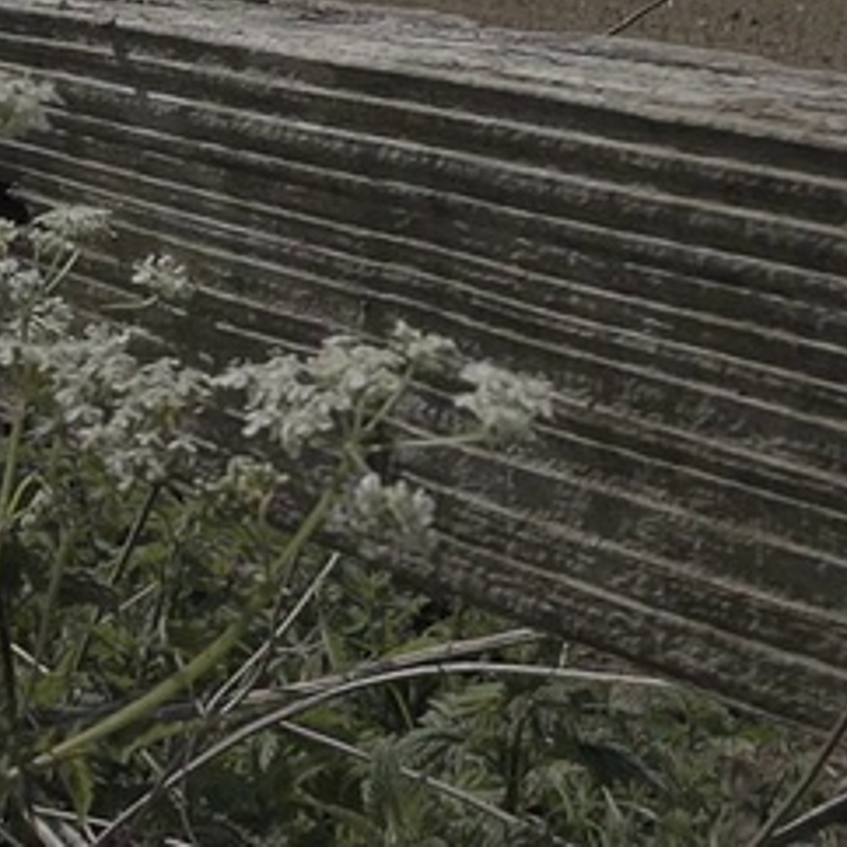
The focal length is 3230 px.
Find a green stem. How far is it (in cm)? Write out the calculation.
Pixel: (204, 656)
Edge pixels: (36, 764), (341, 495)
Size in the image = sqrt((341 - 36)**2 + (764 - 495)**2) = 407 px
True size ~ 8.2 cm
Depth = focal length * true size / size in the image = 3230 * 8.2 / 407 = 65.1 cm
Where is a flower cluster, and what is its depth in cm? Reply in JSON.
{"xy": [50, 330], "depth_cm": 71.0}
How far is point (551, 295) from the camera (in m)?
0.676
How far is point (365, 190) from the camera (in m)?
0.707
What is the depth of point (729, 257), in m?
0.647
